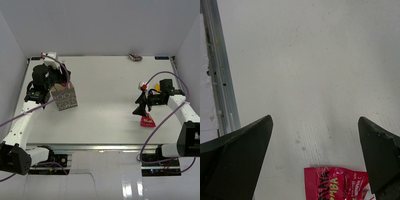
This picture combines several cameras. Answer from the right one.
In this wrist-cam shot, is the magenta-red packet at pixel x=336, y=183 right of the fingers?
Yep.

